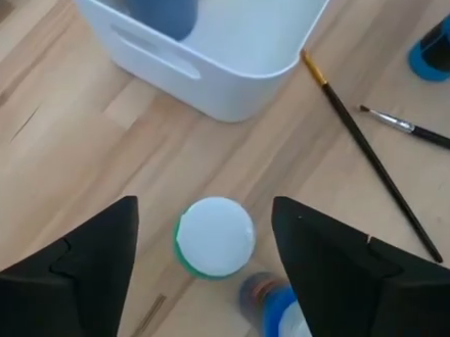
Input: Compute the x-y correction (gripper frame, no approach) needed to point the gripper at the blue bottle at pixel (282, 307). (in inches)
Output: 1.2in to the right, 1.8in down
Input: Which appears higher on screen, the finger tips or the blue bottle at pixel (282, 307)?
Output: the finger tips
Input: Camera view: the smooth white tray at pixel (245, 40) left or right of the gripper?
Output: right
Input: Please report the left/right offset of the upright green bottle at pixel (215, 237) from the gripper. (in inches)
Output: 0.1in to the right
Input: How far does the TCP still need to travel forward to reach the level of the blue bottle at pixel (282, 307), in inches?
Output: 0.2in
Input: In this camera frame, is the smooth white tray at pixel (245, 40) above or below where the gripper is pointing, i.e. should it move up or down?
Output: up
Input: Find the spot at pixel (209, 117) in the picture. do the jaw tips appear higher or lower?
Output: lower
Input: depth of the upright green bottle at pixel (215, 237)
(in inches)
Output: 4.5in
